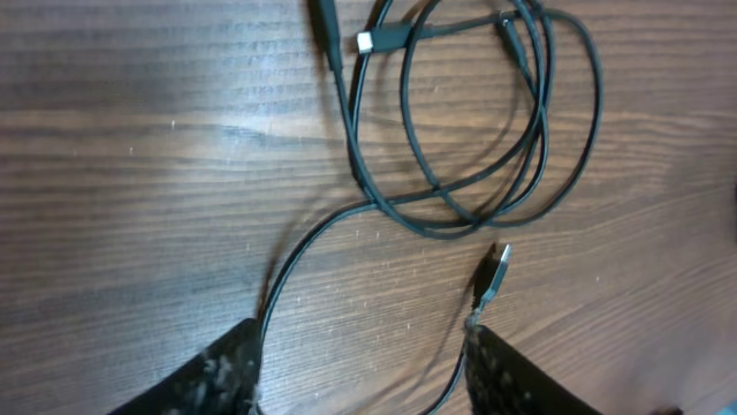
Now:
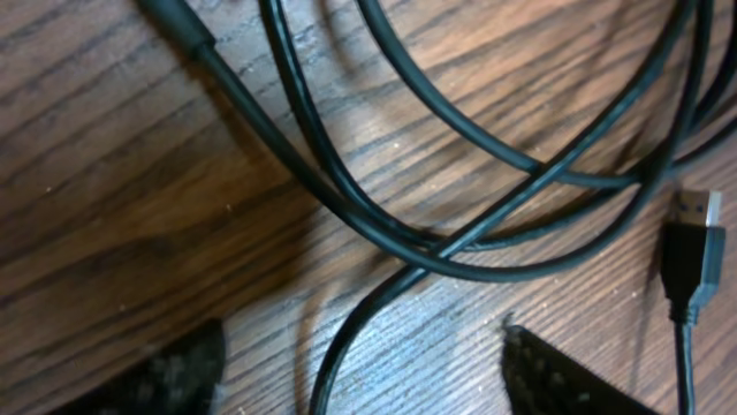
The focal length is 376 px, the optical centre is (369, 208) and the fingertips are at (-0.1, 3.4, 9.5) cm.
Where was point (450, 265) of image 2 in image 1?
[391, 208]
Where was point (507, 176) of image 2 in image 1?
[423, 187]
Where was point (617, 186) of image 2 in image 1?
[468, 219]
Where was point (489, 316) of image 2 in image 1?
[386, 262]
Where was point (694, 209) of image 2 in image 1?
[498, 252]
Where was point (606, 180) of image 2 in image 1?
[465, 212]
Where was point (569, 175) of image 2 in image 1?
[450, 198]
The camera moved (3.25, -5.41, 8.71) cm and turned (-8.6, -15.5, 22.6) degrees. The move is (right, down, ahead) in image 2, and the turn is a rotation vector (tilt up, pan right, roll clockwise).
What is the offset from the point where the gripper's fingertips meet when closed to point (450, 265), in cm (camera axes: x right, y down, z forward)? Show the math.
Same point in image 1: (391, 208)
Lens distortion: small
With the camera's turn undone = (391, 208) rotated by (8.6, 15.5, -22.6) degrees = (482, 121)
Disparity in y = 121 − 265 = -144 px
Pixels from centre = 121 − 208 = -87 px
Depth = (focal length × move down − pixels from centre × move ahead) ÷ disparity = (376 × (-5.41) − (-87) × 8.71) ÷ (-144) = (-2034.16 − (-757.77)) ÷ (-144) = -1276.39 ÷ (-144) = 8.9 cm
Right of the camera = (x − centre x) × depth ÷ focal length = (450 − 369) × 8.9 ÷ 376 = 1.9 cm
Down from the camera = (y − centre y) × depth ÷ focal length = (265 − 208) × 8.9 ÷ 376 = 1.3 cm
Offset = (right, down, depth) − fingertips = (1.9, 1.3, 8.9) − (-0.1, 3.4, 9.5) = (2.0, -2.1, -0.6) cm
Between the fingers? no
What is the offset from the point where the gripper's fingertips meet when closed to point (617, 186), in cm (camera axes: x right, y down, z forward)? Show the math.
Same point in image 1: (468, 219)
Lens distortion: small
With the camera's turn undone = (468, 219) rotated by (8.6, 15.5, -22.6) degrees = (572, 95)
Disparity in y = 95 − 186 = -91 px
Pixels from centre = 95 − 208 = -113 px
Depth = (focal length × move down − pixels from centre × move ahead) ÷ disparity = (376 × (-5.41) − (-113) × 8.71) ÷ (-91) = (-2034.16 − (-984.23)) ÷ (-91) = -1049.93 ÷ (-91) = 11.5 cm
Right of the camera = (x − centre x) × depth ÷ focal length = (617 − 369) × 11.5 ÷ 376 = 7.6 cm
Down from the camera = (y − centre y) × depth ÷ focal length = (186 − 208) × 11.5 ÷ 376 = -0.7 cm
Offset = (right, down, depth) − fingertips = (7.6, -0.7, 11.5) − (-0.1, 3.4, 9.5) = (7.7, -4.1, 2.0) cm
Between the fingers? no
